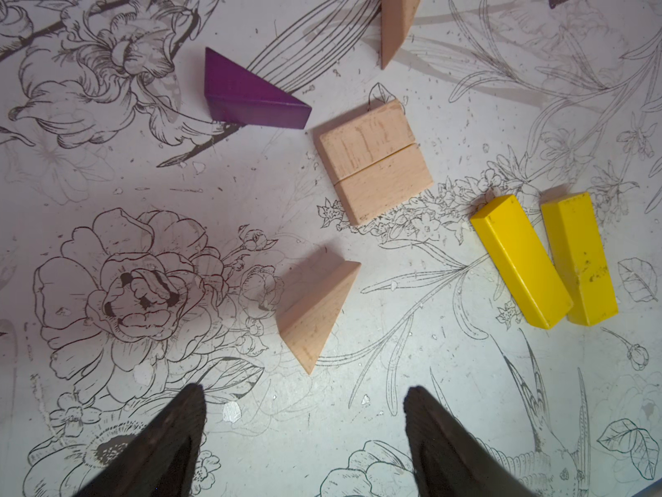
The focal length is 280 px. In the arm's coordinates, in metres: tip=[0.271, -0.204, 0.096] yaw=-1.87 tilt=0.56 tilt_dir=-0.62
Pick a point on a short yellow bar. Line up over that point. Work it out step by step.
Short yellow bar: pixel (500, 221)
Where the gripper would land: (287, 350)
Offset right in the picture ≈ 0.152 m
Offset up in the picture ≈ 0.070 m
Picture right, in the arm's axes = (cos(yaw), sin(yaw)) = (cos(-1.87), sin(-1.87)) = (-0.295, -0.956)
Picture up, in the arm's axes = (-sin(yaw), cos(yaw)) = (0.956, -0.295)
Move = offset right * picture right + offset up * picture up = 0.152 * (-0.295, -0.956) + 0.070 * (0.956, -0.295) = (0.022, -0.166) m
Goal = tip + move = (0.271, -0.204) + (0.022, -0.166) = (0.293, -0.370) m
Length of the move = sqrt(0.022^2 + (-0.166)^2) = 0.167 m
Lined up already (within 0.02 m)? 0.167 >= 0.02, so no
